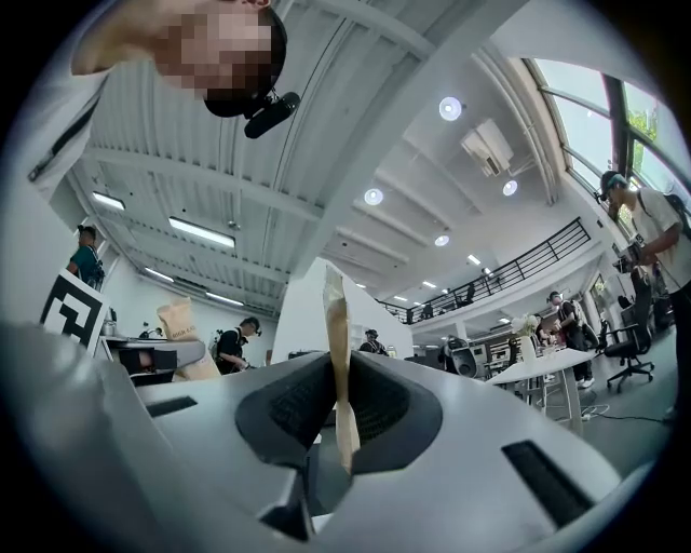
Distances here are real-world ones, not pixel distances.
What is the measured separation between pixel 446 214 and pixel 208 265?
7.983m

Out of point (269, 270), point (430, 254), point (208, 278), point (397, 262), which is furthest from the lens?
point (397, 262)

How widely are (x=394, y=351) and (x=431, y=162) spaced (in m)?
5.794

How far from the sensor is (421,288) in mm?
8435

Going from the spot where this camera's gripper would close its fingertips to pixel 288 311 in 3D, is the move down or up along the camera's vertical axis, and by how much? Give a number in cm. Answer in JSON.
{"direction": "down", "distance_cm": 63.0}

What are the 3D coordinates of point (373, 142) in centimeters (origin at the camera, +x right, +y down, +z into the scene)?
(20.6, -104.9, 108.9)

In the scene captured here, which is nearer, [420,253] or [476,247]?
[476,247]

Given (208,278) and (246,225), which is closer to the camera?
(246,225)

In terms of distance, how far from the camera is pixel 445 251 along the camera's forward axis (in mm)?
6693

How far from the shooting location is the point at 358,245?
752.1cm

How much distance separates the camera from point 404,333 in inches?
201.04

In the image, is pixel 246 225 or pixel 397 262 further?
pixel 397 262

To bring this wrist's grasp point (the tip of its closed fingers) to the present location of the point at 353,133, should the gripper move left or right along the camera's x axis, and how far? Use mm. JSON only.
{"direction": "right", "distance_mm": 67}

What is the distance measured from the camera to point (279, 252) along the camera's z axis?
2.809m

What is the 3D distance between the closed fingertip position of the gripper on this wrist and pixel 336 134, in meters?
1.760

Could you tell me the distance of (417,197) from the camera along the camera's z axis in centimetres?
523.9

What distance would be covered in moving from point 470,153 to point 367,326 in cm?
534.7

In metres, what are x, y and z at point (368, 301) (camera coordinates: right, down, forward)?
(0.646, 0.838, 4.813)

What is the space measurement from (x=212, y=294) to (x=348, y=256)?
6.004 metres

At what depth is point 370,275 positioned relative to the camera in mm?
9488

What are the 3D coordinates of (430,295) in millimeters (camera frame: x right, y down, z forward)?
(4819, 1253, 8857)

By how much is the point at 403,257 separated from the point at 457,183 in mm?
4385

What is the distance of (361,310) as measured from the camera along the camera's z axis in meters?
4.456

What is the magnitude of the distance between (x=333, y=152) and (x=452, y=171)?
16.232ft

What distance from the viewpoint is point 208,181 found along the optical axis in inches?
55.94

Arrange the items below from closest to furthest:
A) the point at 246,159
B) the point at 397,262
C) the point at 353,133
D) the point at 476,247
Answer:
the point at 353,133 < the point at 246,159 < the point at 476,247 < the point at 397,262

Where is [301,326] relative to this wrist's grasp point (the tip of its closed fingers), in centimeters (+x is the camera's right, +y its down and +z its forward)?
(-83.6, 93.3, 280.5)
